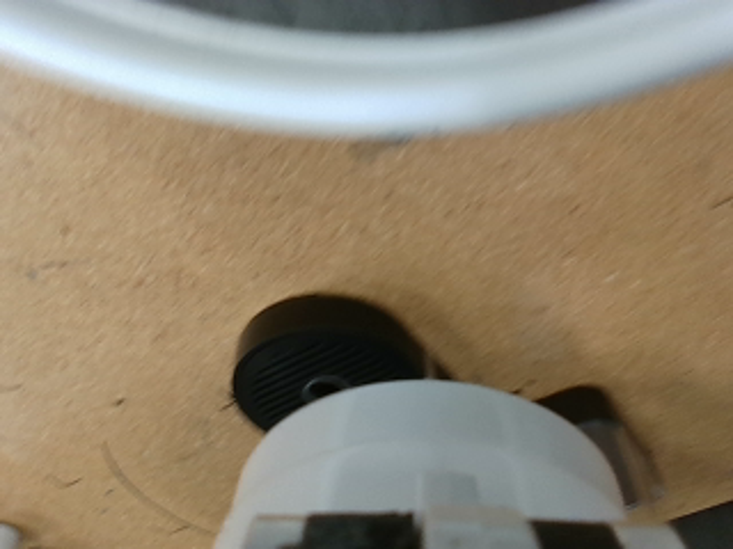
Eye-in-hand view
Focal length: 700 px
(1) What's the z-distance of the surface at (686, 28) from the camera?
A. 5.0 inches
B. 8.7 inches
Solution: A.
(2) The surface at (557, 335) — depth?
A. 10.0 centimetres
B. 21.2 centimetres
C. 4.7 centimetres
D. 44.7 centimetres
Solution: D.
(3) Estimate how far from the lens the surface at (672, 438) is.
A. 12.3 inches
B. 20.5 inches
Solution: B.
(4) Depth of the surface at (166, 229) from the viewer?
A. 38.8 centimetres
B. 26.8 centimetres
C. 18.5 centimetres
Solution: A.
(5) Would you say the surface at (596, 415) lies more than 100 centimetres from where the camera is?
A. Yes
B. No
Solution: B.
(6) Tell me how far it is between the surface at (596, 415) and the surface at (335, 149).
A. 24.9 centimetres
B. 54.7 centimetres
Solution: A.
